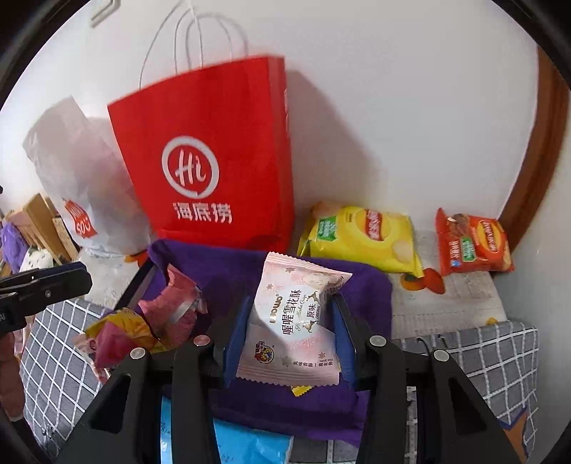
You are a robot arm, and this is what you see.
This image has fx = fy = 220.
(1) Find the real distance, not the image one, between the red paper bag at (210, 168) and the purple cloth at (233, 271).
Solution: 5.7 in or so.
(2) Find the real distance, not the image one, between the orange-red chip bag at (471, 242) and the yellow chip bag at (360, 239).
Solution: 8.4 in or so.
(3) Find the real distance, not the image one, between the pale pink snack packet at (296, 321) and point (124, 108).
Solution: 11.8 in or so.
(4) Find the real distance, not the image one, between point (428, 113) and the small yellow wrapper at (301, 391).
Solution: 15.3 in or so.
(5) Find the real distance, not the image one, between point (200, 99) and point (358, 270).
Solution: 10.6 in or so.
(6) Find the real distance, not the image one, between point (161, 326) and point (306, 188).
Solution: 11.5 in or so.
